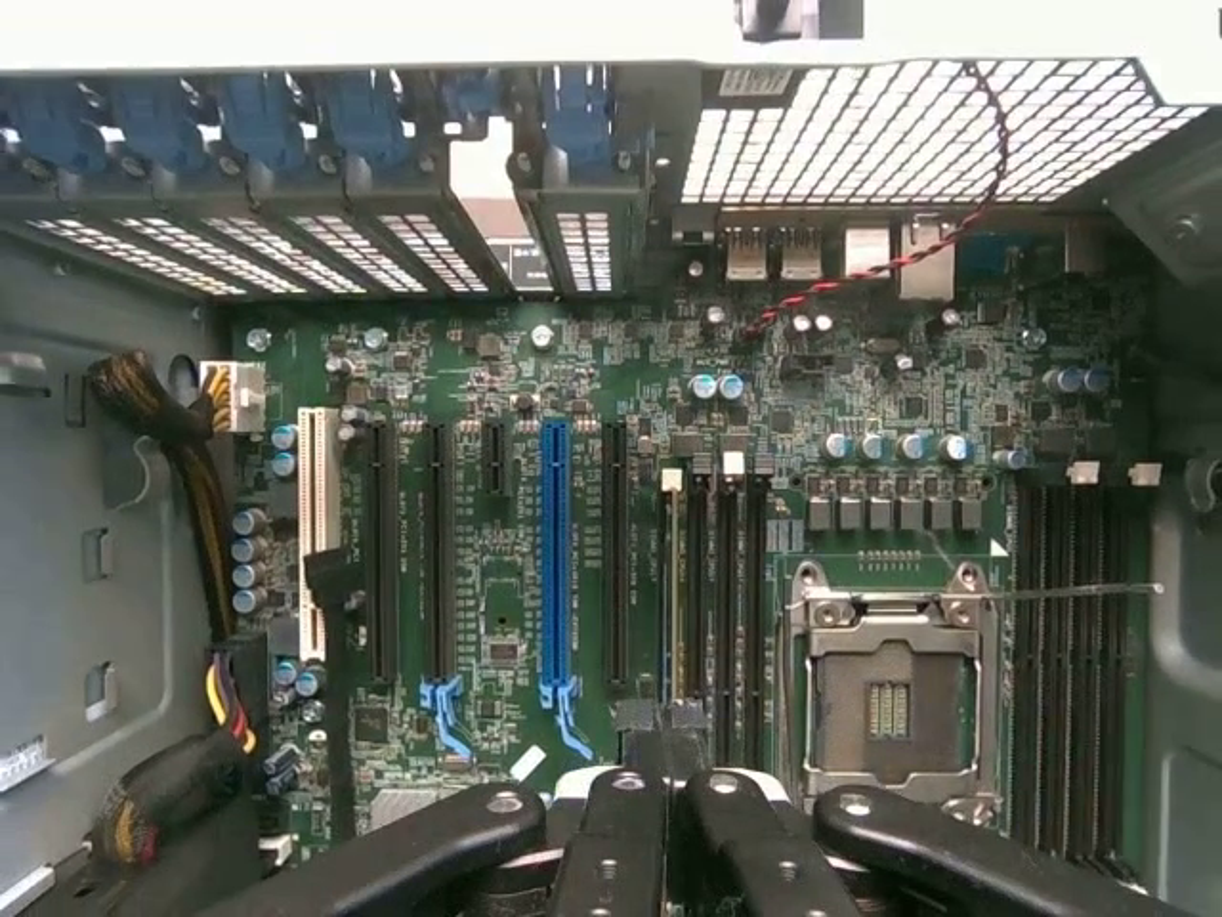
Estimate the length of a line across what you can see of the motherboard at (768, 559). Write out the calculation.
Physical size ~ 31.7 cm
Edges: (235, 567), (1138, 554)
Apparent size = sqrt((1138 - 235)**2 + (567 - 554)**2) = 903 px
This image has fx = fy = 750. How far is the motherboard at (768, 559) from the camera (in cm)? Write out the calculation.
Distance = focal length * physical size / apparent size = 750 * 31.7 / 903 = 26.3 cm
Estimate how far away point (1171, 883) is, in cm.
25.6
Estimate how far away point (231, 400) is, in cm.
24.4
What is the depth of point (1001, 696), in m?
0.264
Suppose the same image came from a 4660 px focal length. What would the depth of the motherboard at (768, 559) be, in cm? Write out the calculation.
Distance = focal length * physical size / apparent size = 4660 * 31.7 / 903 = 163.6 cm
